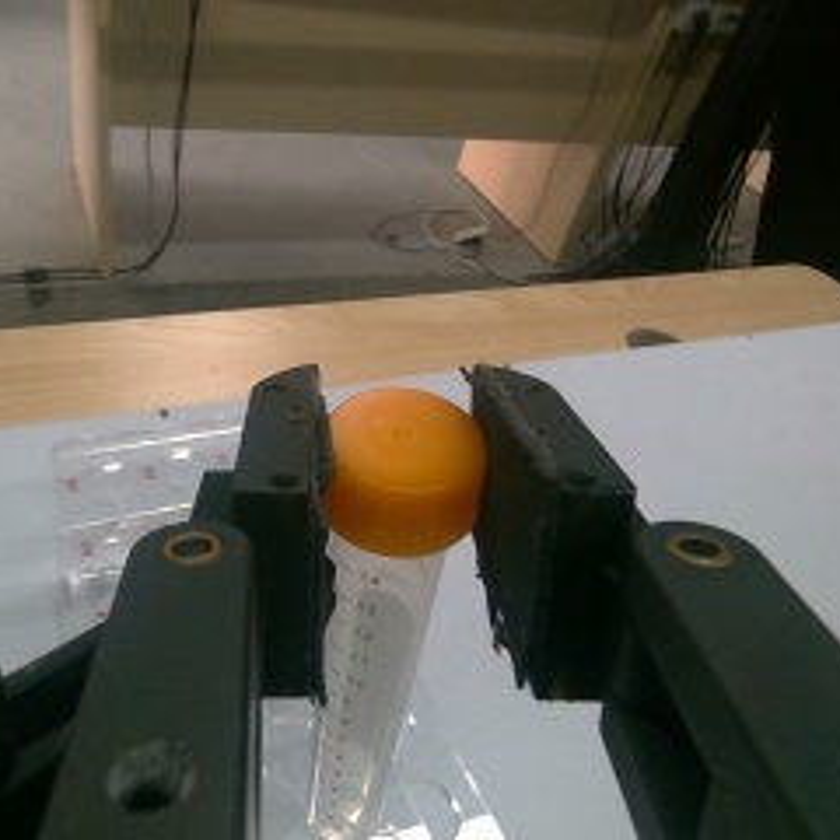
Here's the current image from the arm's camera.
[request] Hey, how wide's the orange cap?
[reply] 1.8 cm.
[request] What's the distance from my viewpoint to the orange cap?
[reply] 9.5 cm.
